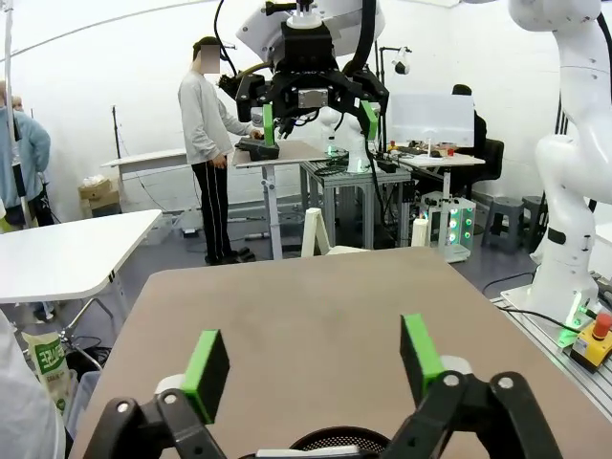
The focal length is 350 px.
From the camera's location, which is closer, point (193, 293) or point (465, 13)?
point (193, 293)

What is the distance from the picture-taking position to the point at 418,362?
115mm

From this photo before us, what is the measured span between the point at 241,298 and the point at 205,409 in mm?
465

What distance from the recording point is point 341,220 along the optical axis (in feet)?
9.717

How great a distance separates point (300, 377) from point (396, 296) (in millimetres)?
232

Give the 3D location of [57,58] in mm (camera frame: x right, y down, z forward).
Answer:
(-2980, -2120, 2982)

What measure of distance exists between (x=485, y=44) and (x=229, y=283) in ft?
12.548

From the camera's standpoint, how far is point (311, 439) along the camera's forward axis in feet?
0.693

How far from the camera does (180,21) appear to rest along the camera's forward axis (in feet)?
10.441

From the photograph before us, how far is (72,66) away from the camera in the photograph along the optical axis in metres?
3.066

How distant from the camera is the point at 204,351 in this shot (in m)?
0.131

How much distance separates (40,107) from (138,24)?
157.3 centimetres

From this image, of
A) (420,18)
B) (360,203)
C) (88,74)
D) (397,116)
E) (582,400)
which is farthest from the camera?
(420,18)

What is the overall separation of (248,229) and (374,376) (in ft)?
10.739

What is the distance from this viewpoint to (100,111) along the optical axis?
10.945ft

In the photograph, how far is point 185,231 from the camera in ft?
11.335

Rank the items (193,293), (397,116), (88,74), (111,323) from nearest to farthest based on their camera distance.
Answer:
(193,293) < (111,323) < (397,116) < (88,74)

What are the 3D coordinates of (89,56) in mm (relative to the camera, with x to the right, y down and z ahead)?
(-2529, -2082, 3084)

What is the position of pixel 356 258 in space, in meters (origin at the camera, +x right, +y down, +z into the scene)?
(0.099, 0.045, 0.701)

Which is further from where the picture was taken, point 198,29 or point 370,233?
point 198,29

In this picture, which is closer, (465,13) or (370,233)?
(370,233)

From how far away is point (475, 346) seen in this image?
0.420 metres

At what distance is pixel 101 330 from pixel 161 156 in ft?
5.937
